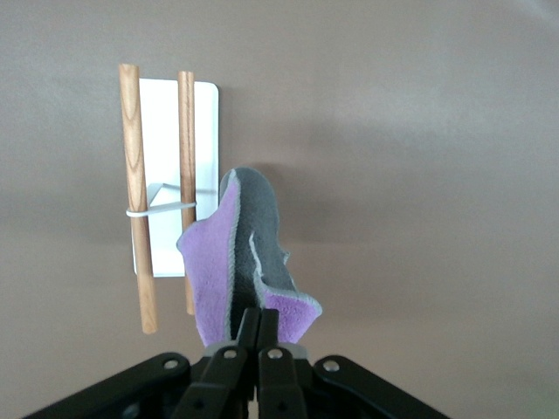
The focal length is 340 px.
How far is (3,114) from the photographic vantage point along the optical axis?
1.201 ft

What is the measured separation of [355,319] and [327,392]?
1.418 ft

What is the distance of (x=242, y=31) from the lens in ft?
1.257

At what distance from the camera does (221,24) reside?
0.378 m

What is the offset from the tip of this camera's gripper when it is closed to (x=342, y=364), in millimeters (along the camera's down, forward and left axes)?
(-13, -54, -30)

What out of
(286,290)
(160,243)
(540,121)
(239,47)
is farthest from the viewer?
(540,121)

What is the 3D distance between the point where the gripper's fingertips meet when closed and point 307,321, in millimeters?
28

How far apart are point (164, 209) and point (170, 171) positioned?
116mm

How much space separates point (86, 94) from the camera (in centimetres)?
37.4

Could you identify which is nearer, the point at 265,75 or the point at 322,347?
the point at 265,75

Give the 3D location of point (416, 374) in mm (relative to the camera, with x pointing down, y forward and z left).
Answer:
(269, 561, -224)

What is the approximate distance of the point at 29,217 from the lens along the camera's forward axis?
15.68 inches

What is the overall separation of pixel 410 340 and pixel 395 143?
31.5cm

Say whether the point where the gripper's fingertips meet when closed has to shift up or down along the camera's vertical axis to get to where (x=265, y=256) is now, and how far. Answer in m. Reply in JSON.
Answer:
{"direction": "up", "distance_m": 0.039}

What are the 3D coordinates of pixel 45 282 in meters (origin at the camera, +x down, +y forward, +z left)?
(0.087, 0.421, 0.297)

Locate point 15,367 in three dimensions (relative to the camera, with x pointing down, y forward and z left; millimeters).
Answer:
(203, 444, 352)

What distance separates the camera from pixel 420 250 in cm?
49.9

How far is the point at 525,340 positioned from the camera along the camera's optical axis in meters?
0.584

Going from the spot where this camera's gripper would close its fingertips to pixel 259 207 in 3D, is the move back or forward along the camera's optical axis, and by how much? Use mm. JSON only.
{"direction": "forward", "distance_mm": 45}

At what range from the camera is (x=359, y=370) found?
0.109 metres

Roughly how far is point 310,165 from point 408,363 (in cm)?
37.2

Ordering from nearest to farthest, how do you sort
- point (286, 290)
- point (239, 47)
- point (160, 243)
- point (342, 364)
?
point (342, 364) < point (286, 290) < point (239, 47) < point (160, 243)

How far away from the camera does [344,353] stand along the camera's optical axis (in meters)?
0.526

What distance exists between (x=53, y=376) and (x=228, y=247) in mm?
442

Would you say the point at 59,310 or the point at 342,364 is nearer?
the point at 342,364

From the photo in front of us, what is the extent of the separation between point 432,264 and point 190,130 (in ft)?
1.314
